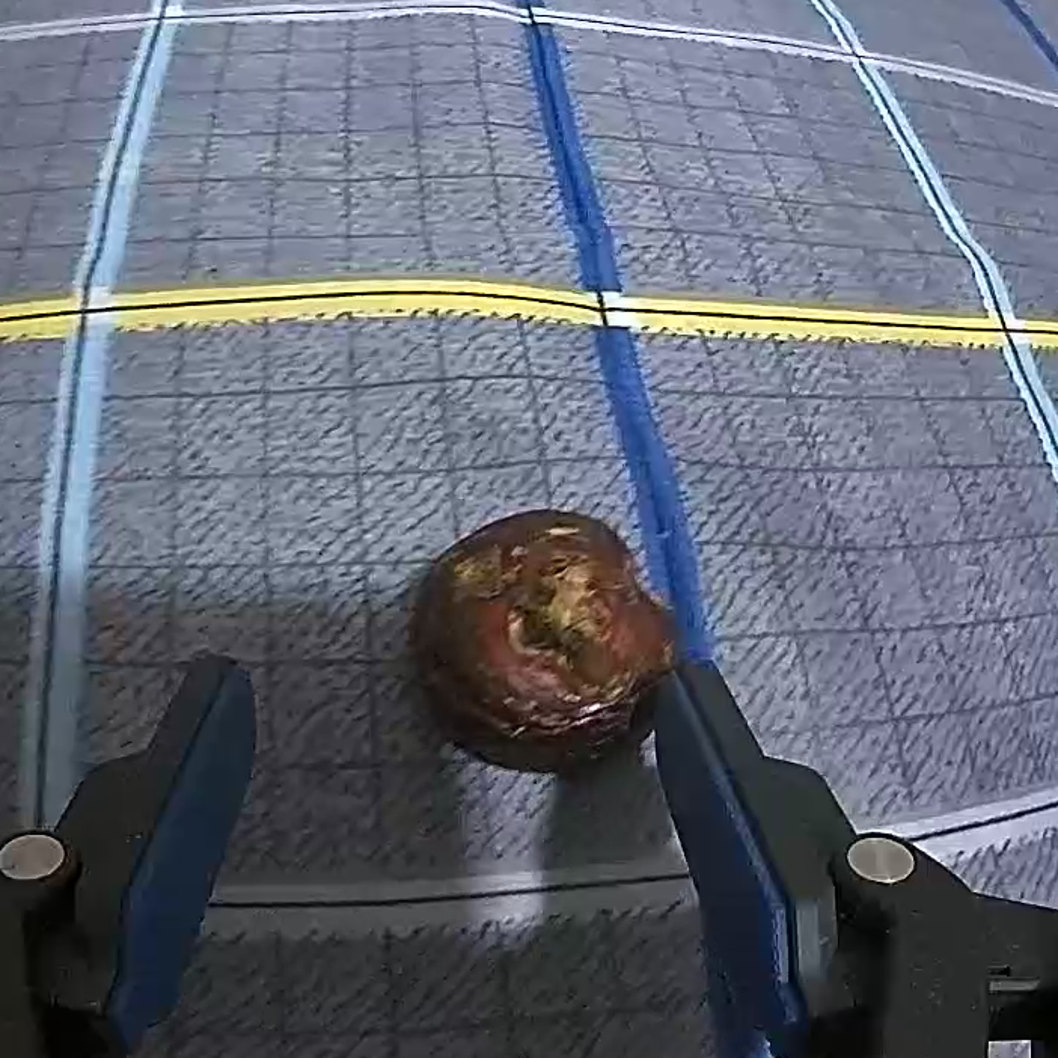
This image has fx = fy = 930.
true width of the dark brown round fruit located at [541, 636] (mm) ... 35
